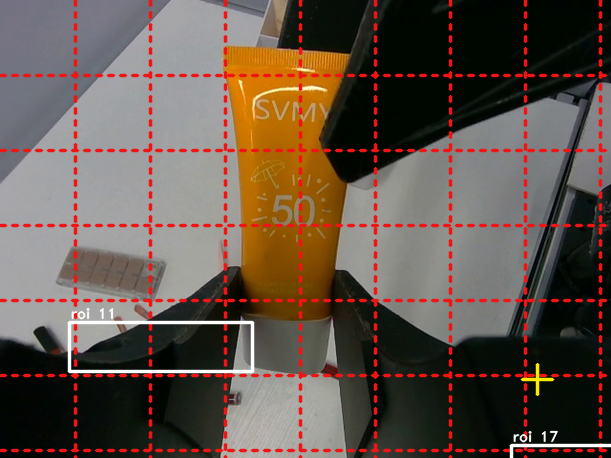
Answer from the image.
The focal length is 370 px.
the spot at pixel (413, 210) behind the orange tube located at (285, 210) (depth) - 34.5 cm
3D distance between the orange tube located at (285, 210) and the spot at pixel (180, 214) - 40.4 cm
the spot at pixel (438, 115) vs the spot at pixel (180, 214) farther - The spot at pixel (180, 214)
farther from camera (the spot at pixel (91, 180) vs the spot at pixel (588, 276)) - The spot at pixel (91, 180)
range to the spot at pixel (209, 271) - 45.4 cm
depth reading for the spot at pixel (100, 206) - 50.7 cm
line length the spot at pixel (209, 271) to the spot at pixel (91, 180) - 23.5 cm
